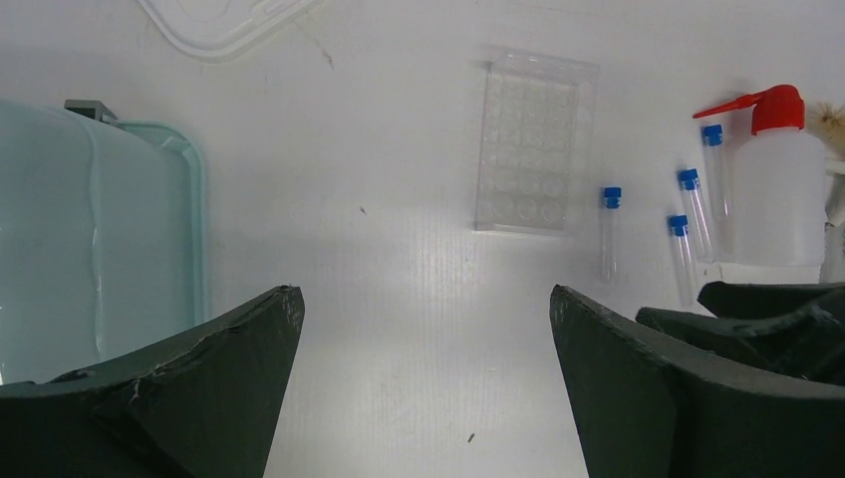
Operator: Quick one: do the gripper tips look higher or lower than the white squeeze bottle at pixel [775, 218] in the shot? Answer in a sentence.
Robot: In the shot, the gripper tips appear lower than the white squeeze bottle at pixel [775, 218].
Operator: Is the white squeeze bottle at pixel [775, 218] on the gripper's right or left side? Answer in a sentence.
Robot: From the hand's current position, the white squeeze bottle at pixel [775, 218] is to the right.
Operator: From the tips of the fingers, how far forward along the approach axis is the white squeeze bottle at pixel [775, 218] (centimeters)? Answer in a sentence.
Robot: The along-axis distance from the fingertips to the white squeeze bottle at pixel [775, 218] works out to 15.3 centimeters.
